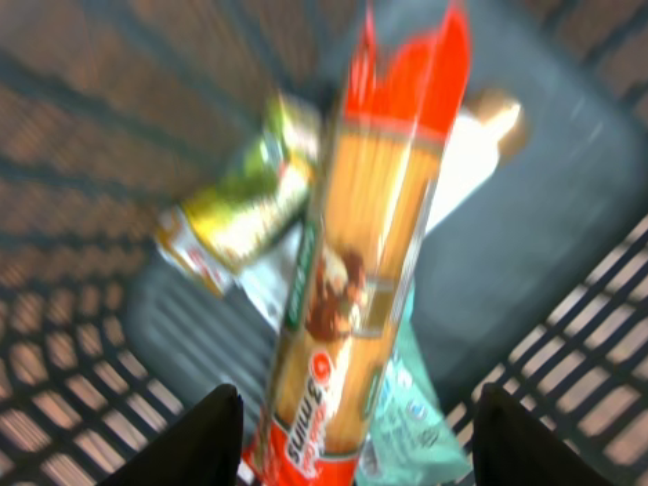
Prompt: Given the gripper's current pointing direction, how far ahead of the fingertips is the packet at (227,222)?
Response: 7.1 in in the pointing direction.

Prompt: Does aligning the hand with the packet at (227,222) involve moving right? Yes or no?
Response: no

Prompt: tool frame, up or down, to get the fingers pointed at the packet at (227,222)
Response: Go down.

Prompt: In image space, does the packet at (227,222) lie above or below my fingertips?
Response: In the image, the packet at (227,222) is above the fingertips.

